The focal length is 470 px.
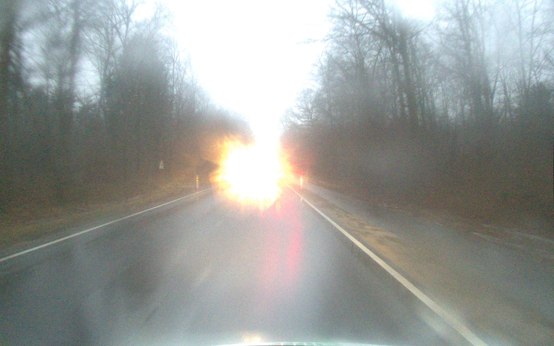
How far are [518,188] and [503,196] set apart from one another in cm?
74

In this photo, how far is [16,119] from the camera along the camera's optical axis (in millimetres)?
21508

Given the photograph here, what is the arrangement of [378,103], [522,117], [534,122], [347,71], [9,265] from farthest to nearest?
[347,71] → [378,103] → [534,122] → [522,117] → [9,265]

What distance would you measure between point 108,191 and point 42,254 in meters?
22.3

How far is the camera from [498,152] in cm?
1857

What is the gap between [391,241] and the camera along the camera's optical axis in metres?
10.7

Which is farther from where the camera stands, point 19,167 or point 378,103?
point 378,103

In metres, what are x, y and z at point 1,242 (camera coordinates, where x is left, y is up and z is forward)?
(6.70, -1.64, 11.15)

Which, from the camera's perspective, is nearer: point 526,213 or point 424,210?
point 526,213

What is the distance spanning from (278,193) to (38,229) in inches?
714

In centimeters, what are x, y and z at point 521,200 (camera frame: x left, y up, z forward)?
(-841, -101, 1631)

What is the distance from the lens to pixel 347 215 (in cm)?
1632

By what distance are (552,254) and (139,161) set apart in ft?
169

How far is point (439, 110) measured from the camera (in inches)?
926

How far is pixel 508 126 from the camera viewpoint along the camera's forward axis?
1899 centimetres

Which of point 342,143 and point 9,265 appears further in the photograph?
point 342,143

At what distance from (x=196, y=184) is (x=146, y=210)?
19116 millimetres

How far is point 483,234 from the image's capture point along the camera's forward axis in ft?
39.7

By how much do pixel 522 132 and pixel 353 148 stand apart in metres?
38.9

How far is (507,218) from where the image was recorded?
17745 millimetres

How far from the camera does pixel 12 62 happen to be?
2144 cm

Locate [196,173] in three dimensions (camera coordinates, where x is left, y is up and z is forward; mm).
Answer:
(6810, -265, 37435)

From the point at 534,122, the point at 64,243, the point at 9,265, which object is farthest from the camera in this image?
the point at 534,122
